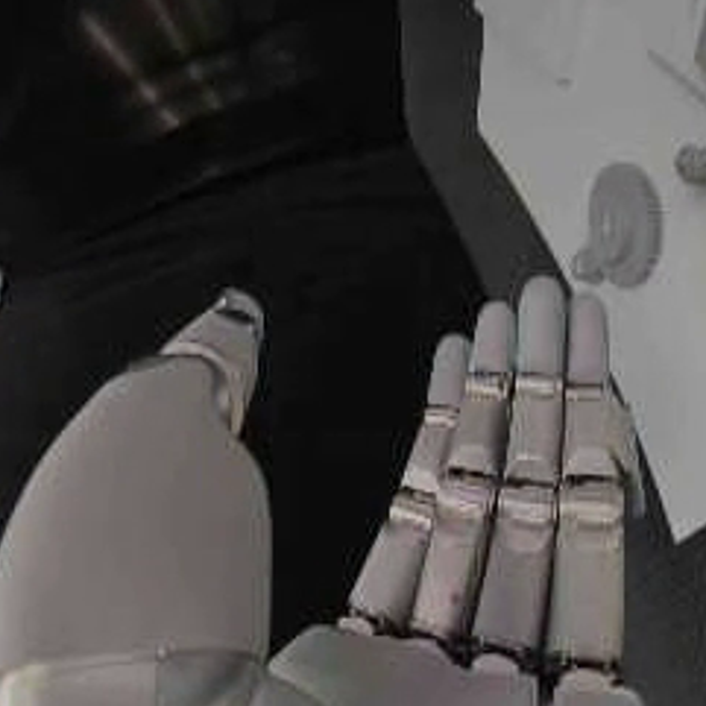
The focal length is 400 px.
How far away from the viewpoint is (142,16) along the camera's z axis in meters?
0.925

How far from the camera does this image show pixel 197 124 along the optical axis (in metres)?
1.216

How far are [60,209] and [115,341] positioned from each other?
63.1 centimetres

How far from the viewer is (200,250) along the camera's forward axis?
4.131ft

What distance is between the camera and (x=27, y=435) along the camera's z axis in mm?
961

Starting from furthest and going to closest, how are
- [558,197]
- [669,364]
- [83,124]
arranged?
[83,124]
[558,197]
[669,364]

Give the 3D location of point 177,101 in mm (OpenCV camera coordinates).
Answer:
(-561, -678, 1144)

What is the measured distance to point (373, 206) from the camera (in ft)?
4.148

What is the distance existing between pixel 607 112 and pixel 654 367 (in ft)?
0.437

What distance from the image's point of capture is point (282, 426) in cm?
91.2

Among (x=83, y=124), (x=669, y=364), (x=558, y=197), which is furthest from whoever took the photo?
(x=83, y=124)

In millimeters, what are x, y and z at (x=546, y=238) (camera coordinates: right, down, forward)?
(169, -82, 324)

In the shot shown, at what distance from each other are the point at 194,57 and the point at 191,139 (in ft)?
0.810

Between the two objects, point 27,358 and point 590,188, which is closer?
point 590,188

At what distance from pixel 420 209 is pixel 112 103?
3.442 feet

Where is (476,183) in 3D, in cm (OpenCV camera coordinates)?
(14.9, -16.6, 45.9)

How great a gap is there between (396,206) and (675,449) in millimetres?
1143

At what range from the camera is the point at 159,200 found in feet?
4.535

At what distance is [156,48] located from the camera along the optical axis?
1.008 meters

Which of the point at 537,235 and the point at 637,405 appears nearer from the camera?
the point at 637,405

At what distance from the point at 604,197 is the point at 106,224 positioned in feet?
5.456

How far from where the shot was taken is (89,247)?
1.379 meters

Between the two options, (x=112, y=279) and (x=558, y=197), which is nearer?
(x=558, y=197)
